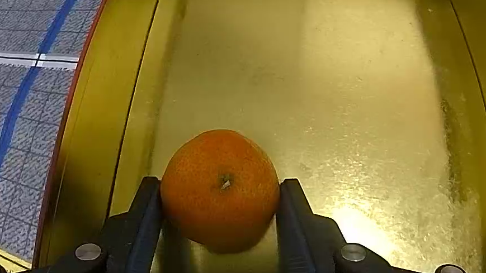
the orange at [218, 183] est. width (millimeters) = 38
distance from camera to the orange at [218, 183] (millimeters) = 99
